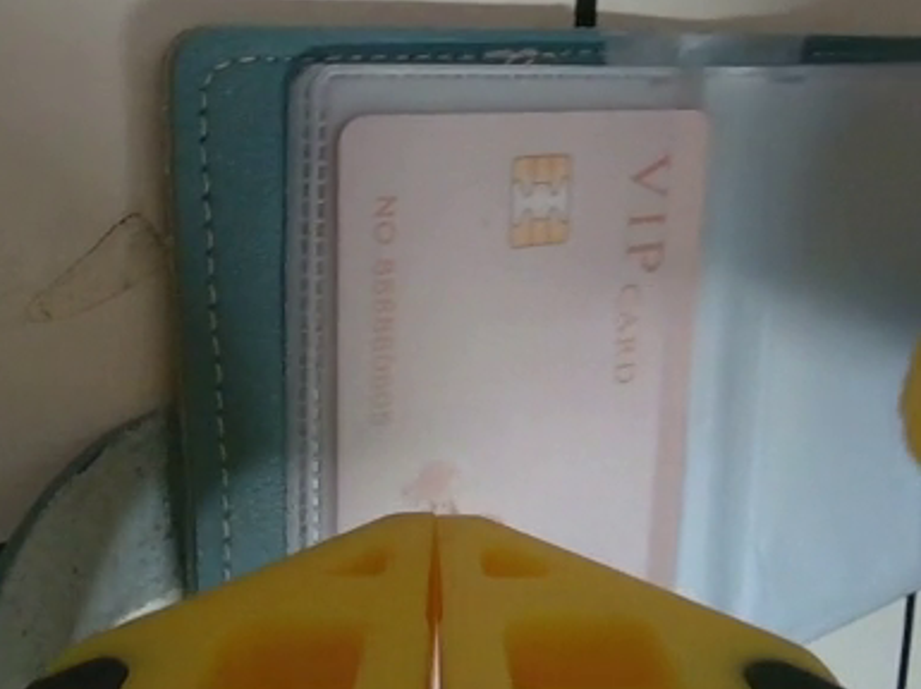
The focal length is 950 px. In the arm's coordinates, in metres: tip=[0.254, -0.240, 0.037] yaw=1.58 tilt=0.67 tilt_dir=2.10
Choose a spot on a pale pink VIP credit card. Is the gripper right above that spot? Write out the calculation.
Pale pink VIP credit card: pixel (501, 328)
Going straight down, the gripper lands at: (345, 491)
Offset right in the image ≈ 0.020 m
Offset up in the image ≈ 0.017 m
Image right, in the arm's axes = (cos(yaw), sin(yaw)) = (cos(1.58), sin(1.58)) = (-0.009, 1.000)
Image up, in the arm's axes = (-sin(yaw), cos(yaw)) = (-1.000, -0.009)
Move = offset right * image right + offset up * image up = 0.020 * (-0.009, 1.000) + 0.017 * (-1.000, -0.009) = (-0.017, 0.020) m
Goal = tip + move = (0.254, -0.240) + (-0.017, 0.020) = (0.237, -0.220) m
Length of the move = sqrt((-0.017)^2 + 0.020^2) = 0.026 m
Lined up (within 0.02 m)? 0.026 >= 0.02, so no
